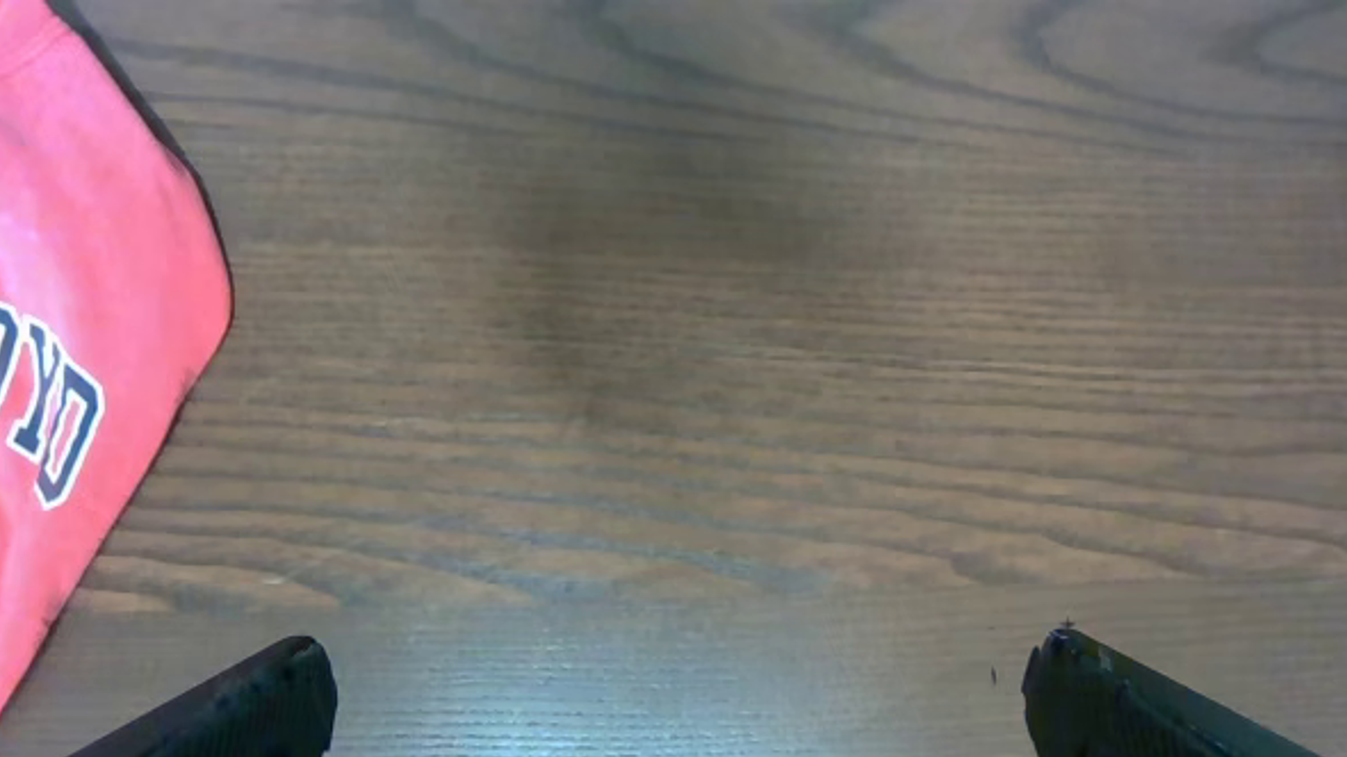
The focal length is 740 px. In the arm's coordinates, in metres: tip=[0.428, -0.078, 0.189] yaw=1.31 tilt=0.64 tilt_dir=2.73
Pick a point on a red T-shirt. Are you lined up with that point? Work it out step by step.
Red T-shirt: pixel (87, 270)
Where the gripper would land if it went straight down: (621, 585)
Error right in the image ≈ -0.198 m
Error up in the image ≈ 0.111 m
Image right, in the arm's axes = (cos(yaw), sin(yaw)) = (cos(1.31), sin(1.31)) = (0.258, 0.966)
Image up, in the arm's axes = (-sin(yaw), cos(yaw)) = (-0.966, 0.258)
Move = error right × image right + error up × image up = -0.198 × (0.258, 0.966) + 0.111 × (-0.966, 0.258) = (-0.158, -0.163) m
Goal = tip + move = (0.428, -0.078) + (-0.158, -0.163) = (0.270, -0.241) m
Length of the move = √((-0.158)² + (-0.163)²) = 0.227 m
Lined up (within 0.02 m)? 0.227 ≥ 0.02, so no
